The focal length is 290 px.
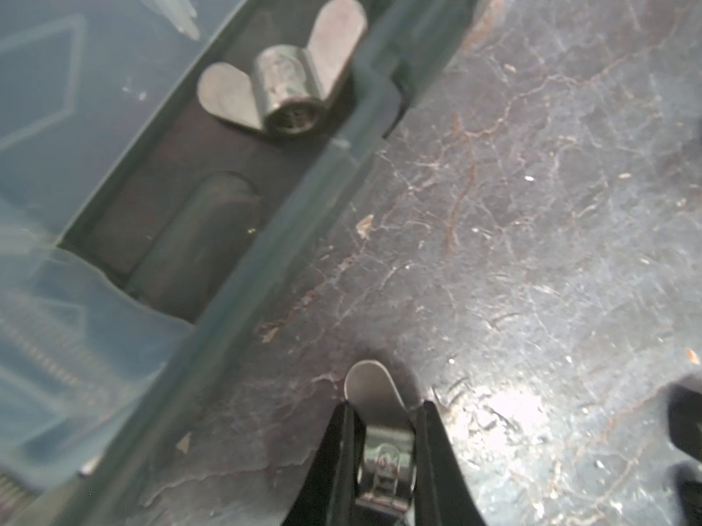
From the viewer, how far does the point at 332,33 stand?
82mm

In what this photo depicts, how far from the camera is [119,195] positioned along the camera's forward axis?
4.05 inches

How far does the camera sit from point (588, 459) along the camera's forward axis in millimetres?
98

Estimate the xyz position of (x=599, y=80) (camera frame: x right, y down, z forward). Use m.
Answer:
(0.092, -0.063, 0.096)

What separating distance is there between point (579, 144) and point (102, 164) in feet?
0.52

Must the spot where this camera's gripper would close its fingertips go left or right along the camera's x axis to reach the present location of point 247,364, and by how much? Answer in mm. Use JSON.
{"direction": "left", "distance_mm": 44}

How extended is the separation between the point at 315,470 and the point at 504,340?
7.1 cm

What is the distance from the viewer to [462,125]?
0.324 feet

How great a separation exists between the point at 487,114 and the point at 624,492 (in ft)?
0.45

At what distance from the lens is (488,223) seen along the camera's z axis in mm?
99

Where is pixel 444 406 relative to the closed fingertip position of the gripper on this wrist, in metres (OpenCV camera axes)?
(0.022, -0.002, 0.005)

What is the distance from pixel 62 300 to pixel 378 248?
0.08 meters

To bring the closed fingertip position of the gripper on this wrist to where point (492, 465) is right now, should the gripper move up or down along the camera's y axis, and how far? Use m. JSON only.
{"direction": "down", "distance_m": 0.018}

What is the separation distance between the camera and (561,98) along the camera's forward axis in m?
0.10

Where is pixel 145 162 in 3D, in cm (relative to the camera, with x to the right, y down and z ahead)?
(-6.5, -3.1, 10.2)

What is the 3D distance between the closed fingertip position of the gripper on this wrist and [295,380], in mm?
31

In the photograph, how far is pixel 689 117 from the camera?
0.311 ft

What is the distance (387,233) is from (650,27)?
12.4 centimetres

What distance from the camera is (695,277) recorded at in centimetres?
9.5

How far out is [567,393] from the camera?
3.86 inches

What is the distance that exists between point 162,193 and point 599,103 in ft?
0.51

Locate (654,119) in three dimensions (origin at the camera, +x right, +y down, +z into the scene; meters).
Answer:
(0.114, -0.050, 0.095)
